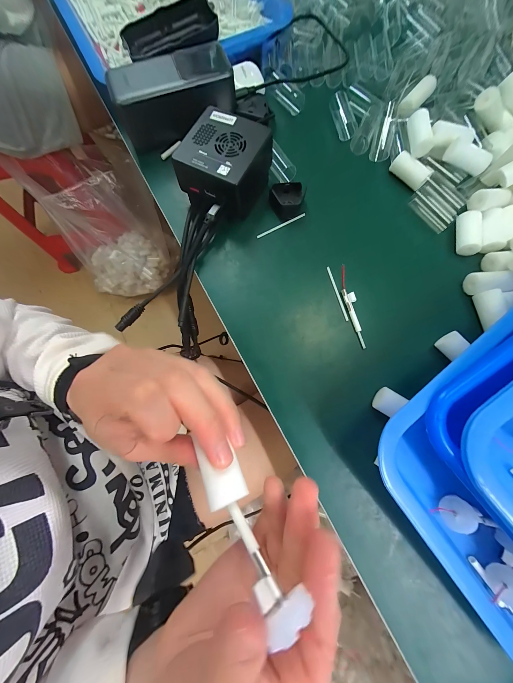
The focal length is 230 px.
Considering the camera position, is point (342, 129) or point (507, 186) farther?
point (342, 129)

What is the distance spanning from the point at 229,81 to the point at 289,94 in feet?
0.26

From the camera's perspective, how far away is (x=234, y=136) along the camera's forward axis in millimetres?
222

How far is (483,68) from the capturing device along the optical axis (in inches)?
11.24

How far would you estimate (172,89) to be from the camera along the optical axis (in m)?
0.25

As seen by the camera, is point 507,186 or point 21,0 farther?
point 21,0

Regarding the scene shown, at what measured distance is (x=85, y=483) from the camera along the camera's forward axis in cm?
26.4

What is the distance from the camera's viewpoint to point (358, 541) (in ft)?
0.62

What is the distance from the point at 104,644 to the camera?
0.16 meters

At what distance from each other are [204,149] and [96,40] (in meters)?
0.29

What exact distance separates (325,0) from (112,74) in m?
0.32

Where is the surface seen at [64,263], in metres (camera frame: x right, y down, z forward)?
(-0.810, -0.329, 0.981)

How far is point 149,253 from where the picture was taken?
871 millimetres

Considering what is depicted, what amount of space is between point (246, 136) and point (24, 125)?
0.69 m

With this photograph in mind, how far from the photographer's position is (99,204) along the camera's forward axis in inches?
25.09

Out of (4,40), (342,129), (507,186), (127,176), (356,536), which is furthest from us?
(127,176)

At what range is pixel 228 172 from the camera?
21.7 cm

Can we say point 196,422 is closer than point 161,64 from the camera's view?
Yes

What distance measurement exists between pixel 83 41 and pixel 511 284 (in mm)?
529

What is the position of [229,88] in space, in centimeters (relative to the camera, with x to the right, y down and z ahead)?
(-3.1, -28.7, 26.6)

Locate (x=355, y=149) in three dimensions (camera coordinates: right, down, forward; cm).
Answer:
(11.7, -22.7, 27.7)

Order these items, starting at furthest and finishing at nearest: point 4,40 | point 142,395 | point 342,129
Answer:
point 4,40
point 342,129
point 142,395

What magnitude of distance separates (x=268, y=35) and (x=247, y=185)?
0.846ft
